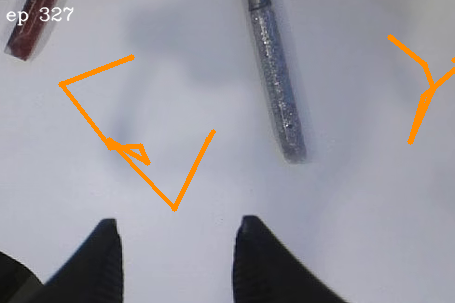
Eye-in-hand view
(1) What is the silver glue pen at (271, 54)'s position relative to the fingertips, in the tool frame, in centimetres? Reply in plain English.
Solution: It needs 6.1 cm to the right, 0.3 cm up and 16.7 cm forward.
